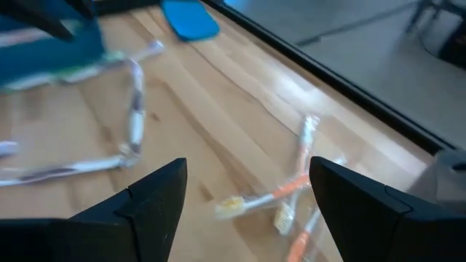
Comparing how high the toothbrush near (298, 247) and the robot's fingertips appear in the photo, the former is lower.
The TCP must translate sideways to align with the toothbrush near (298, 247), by 54 millimeters to the right.
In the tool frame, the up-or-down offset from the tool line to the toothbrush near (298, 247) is 131 millimeters down.
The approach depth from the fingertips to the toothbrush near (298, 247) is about 77 millimeters.
